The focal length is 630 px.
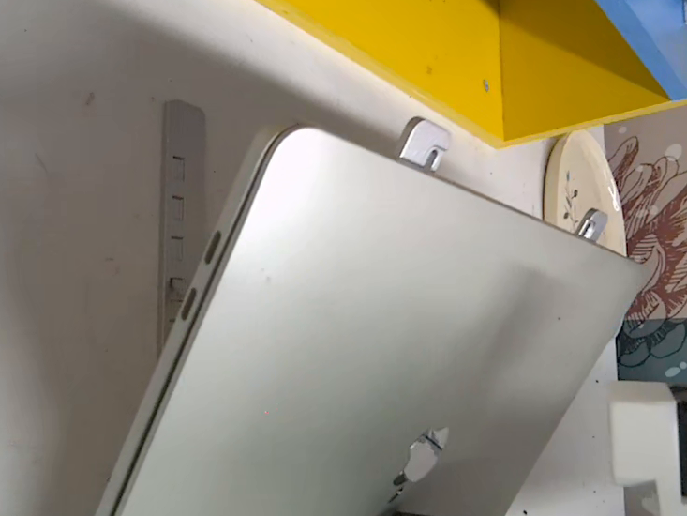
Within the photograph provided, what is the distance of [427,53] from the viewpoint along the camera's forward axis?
1.495ft

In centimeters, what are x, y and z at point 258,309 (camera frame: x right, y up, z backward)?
(-2.3, -1.2, -16.2)

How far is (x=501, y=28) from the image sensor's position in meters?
0.554

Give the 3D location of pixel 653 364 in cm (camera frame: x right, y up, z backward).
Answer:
(36.4, -11.9, -80.8)

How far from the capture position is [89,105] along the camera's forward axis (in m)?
0.247

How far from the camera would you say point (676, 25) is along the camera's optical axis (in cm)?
44.4

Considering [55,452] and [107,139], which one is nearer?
[55,452]

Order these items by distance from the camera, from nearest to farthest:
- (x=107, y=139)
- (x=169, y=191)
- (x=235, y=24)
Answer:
(x=107, y=139), (x=169, y=191), (x=235, y=24)

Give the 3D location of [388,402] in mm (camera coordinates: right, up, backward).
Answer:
(15, -49, -232)

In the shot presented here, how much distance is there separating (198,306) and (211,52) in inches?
7.47

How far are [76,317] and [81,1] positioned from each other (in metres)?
0.121

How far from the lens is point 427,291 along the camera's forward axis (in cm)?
21.6

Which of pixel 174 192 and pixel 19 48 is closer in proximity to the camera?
pixel 19 48

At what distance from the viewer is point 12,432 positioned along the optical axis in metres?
0.210

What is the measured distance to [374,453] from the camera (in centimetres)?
24.2

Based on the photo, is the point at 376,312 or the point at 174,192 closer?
the point at 376,312

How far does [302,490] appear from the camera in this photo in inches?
8.59

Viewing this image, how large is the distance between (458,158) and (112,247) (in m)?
0.318

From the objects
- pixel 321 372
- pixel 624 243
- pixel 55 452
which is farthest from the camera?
pixel 624 243

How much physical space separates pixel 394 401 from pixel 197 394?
3.68 inches

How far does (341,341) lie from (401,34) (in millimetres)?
288

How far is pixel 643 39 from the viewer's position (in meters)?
0.390

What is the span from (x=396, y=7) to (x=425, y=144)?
0.834 ft
